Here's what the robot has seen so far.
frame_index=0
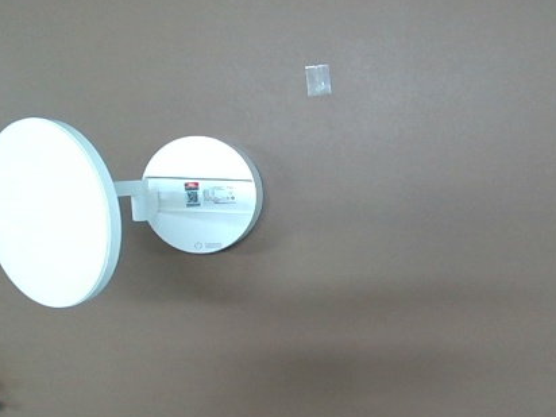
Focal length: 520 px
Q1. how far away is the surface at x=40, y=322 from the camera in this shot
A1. About 607mm

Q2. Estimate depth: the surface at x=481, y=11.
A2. About 515mm

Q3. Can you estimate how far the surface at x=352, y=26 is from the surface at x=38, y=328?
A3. About 473mm

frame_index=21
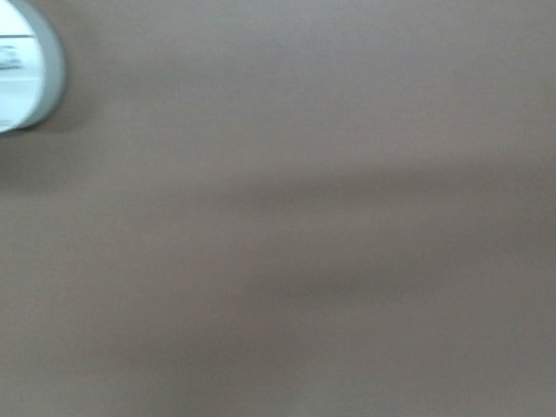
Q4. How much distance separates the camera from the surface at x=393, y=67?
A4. About 455mm

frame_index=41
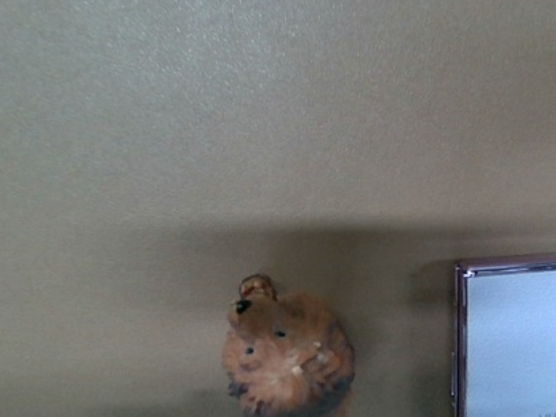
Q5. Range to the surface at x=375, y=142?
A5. About 178mm

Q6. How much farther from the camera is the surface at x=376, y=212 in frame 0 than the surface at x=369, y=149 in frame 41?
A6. 363mm

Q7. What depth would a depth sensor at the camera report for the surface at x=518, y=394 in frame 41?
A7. About 178mm

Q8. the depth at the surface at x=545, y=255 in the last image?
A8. About 180mm

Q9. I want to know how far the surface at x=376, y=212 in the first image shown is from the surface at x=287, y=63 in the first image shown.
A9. About 179mm

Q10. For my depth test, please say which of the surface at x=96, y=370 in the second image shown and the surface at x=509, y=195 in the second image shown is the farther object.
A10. The surface at x=96, y=370 in the second image shown

